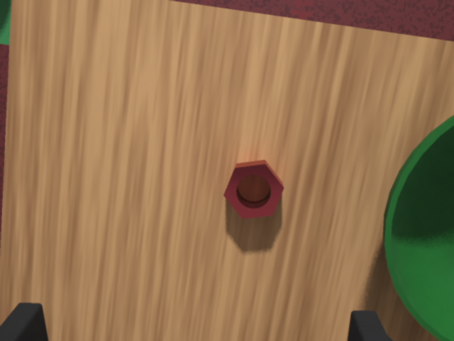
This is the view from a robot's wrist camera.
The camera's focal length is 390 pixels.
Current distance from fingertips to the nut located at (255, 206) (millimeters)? The fingertips are 140 millimeters from the nut located at (255, 206).
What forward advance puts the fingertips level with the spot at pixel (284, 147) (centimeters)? About 15.2 centimeters.
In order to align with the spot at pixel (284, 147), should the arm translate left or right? Right, judging by the image.
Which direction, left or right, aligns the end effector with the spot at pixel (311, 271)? The answer is right.
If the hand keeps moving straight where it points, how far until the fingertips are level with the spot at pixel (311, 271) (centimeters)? 13.9 centimeters in the pointing direction.
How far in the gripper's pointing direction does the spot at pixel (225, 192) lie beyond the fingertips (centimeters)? It's 13.4 centimeters.
